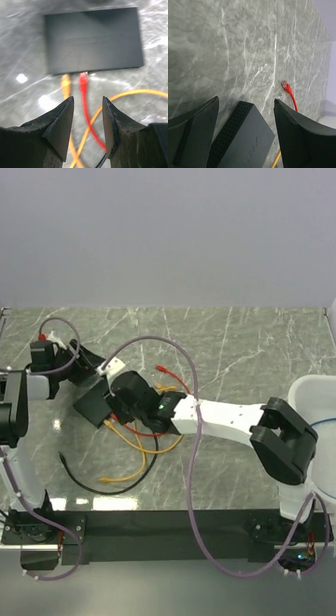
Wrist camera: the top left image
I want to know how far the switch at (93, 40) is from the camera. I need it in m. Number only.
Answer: 0.223
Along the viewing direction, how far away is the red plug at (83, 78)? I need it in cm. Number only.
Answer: 22.9
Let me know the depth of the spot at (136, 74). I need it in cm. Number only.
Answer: 24.3
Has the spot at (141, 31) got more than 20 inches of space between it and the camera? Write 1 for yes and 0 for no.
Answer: 0
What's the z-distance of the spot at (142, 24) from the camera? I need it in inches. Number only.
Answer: 9.7
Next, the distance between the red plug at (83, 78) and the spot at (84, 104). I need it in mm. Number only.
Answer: 43
